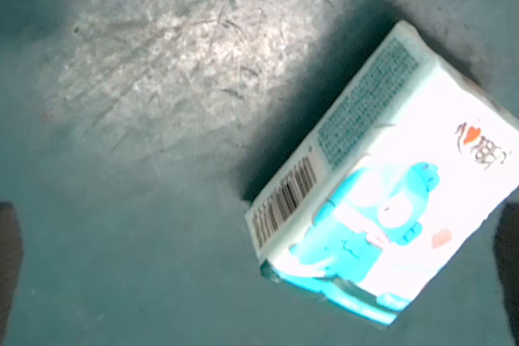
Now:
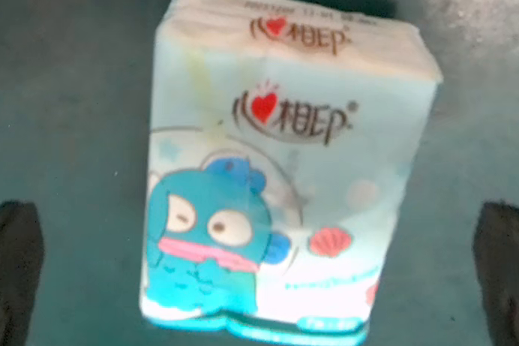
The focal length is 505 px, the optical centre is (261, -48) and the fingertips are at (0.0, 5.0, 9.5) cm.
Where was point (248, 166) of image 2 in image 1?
[434, 171]
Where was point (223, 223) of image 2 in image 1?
[391, 207]
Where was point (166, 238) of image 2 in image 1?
[346, 208]
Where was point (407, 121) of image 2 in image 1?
out of view
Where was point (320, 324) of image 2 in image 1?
[390, 301]
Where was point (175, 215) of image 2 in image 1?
[371, 192]
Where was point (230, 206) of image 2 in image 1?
[406, 196]
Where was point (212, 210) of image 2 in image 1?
[391, 195]
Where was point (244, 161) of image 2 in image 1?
[435, 167]
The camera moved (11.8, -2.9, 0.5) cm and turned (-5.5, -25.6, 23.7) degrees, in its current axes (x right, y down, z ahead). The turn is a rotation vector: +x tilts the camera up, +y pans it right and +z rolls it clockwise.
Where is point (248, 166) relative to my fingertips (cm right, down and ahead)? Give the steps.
In image 1: (434, 171)
Lens distortion: small
With the camera's turn undone = (434, 171) rotated by (5.5, 25.6, -23.7) degrees = (840, 13)
Parallax in x = 840 - 248 = 592 px
Pixels from centre = 840 - 261 = 579 px
Depth = (focal length * move right - pixels from centre * move ahead) / parallax = (505 * 11.8 - 579 * 0.5) / 592 = (5959 - 289.5) / 592 = 5669.5 / 592 = 9.6 cm
Right of the camera ~ -0.3 cm
Down from the camera ~ 3.8 cm
Offset = (right, down, depth) - fingertips = (-0.3, 3.8, 9.6) - (0.0, 5.0, 9.5) = (-0.3, -1.2, 0.1) cm
Would the fingertips close on that exact spot? maybe
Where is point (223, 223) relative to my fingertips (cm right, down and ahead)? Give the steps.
In image 1: (391, 207)
Lens distortion: small
With the camera's turn undone = (391, 207) rotated by (5.5, 25.6, -23.7) degrees = (786, 72)
Parallax in x = 786 - 223 = 563 px
Pixels from centre = 786 - 261 = 525 px
Depth = (focal length * move right - pixels from centre * move ahead) / parallax = (505 * 11.8 - 525 * 0.5) / 563 = (5959 - 262.5) / 563 = 5696.5 / 563 = 10.1 cm
Right of the camera ~ -0.8 cm
Down from the camera ~ 5.1 cm
Offset = (right, down, depth) - fingertips = (-0.8, 5.1, 10.1) - (0.0, 5.0, 9.5) = (-0.8, 0.1, 0.6) cm
Would the fingertips close on that exact spot? maybe
